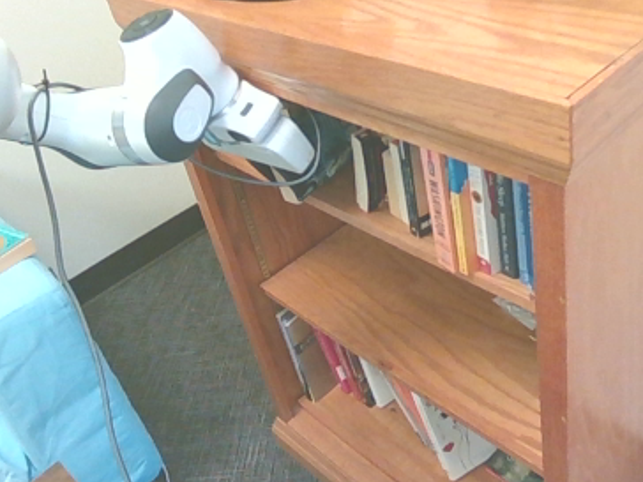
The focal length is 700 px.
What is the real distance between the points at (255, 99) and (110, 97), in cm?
16.9
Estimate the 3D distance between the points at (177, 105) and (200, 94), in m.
0.04
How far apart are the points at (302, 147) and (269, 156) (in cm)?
5.2
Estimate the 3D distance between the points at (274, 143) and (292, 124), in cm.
3.5
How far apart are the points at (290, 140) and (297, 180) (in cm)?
14.2
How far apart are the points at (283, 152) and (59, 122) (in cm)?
25.5
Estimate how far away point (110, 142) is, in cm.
77.4
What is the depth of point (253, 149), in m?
0.92
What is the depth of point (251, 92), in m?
0.87
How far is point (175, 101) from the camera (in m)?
0.76
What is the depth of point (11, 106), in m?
0.60
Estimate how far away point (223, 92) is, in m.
0.85
